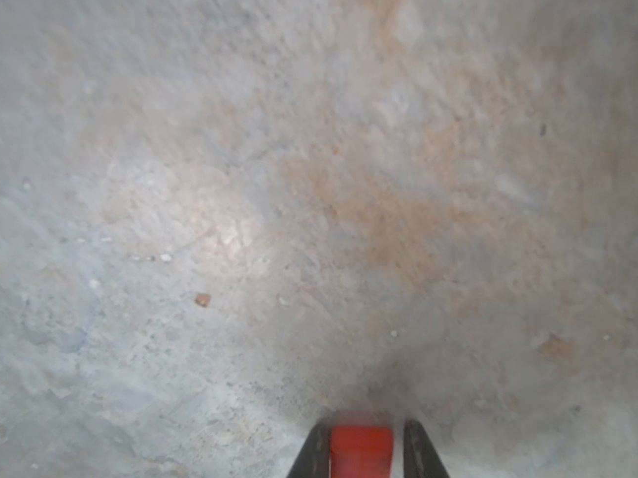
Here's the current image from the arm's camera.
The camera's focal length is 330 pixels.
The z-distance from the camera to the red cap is 8.9 cm.
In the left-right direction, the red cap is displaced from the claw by 0.2 cm left.
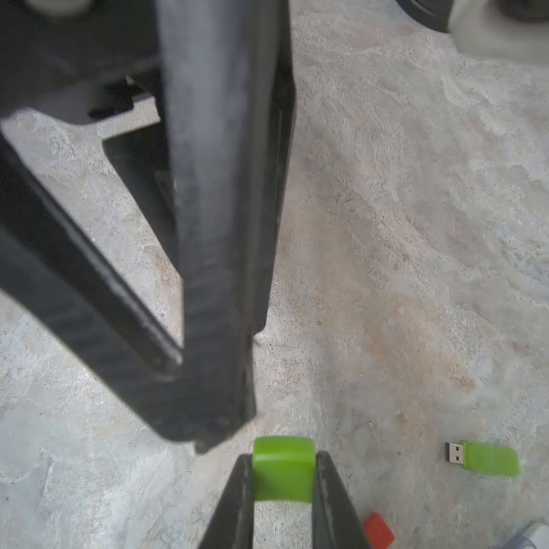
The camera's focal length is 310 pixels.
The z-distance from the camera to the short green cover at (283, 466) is 8.2 cm.
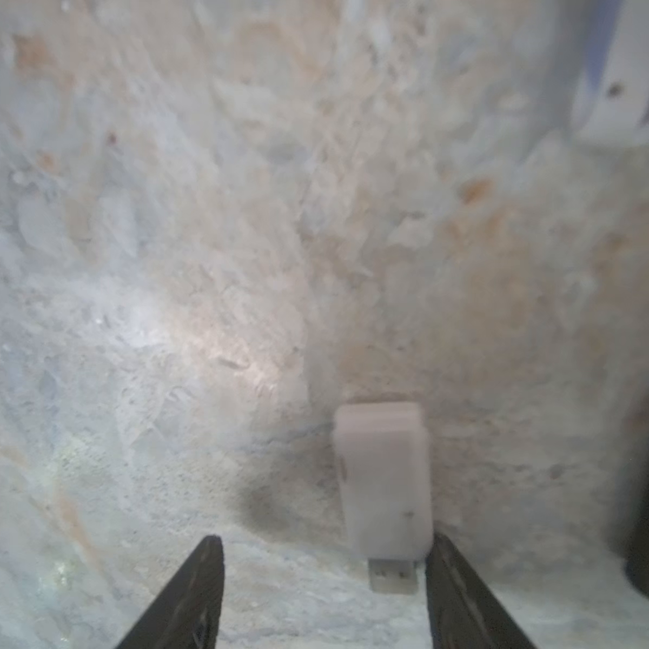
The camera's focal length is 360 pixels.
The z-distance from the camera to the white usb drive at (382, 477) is 8.3 cm.
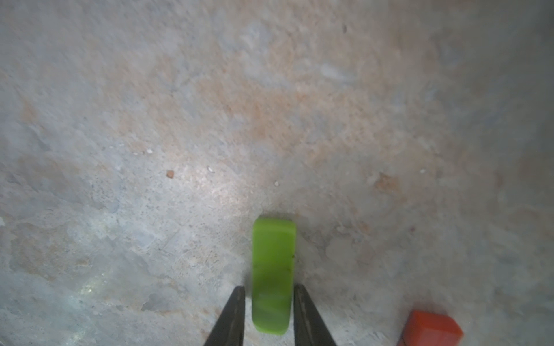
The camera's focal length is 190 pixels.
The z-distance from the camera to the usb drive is 8.3 cm.
